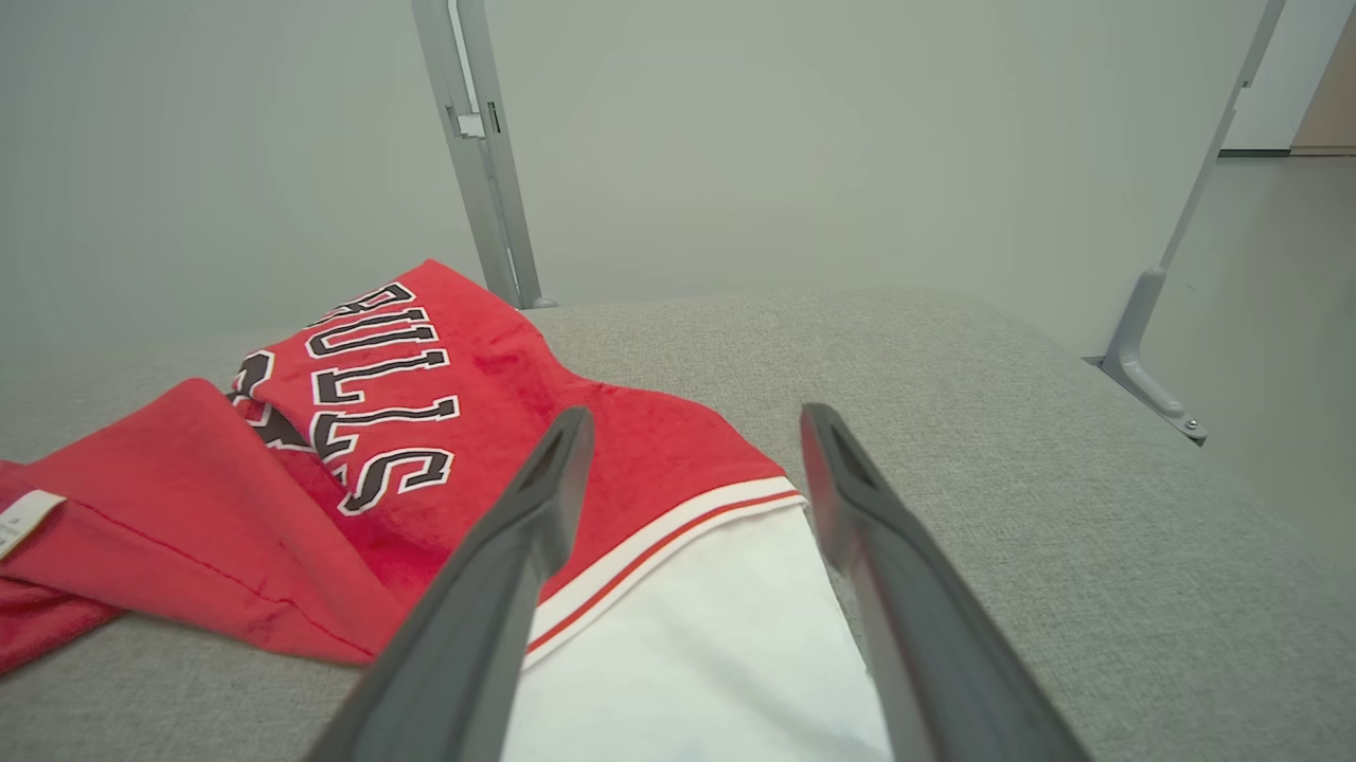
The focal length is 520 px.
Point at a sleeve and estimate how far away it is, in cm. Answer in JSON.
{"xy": [678, 655], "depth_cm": 18.4}
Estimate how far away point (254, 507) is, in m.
0.209
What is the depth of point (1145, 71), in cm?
64.7
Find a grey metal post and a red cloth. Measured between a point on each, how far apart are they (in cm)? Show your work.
Grey metal post: at (482, 148), depth ≈ 65.5 cm
Red cloth: at (656, 455), depth ≈ 23.8 cm
Difference across the image ≈ 40.4 cm
Depth difference = 65.5 − 23.8 = 41.7 cm
Straight-line distance = √(difference across the image² + depth difference²) = √(40.4² + 41.7²) = 58.1 cm
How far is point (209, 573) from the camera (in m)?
0.197
